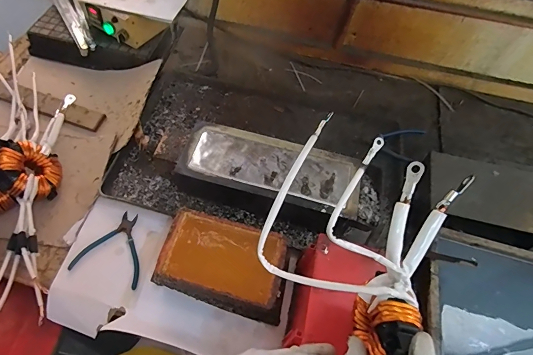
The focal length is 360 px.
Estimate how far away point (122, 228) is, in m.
0.659
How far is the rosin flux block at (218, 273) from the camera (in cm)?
62.3
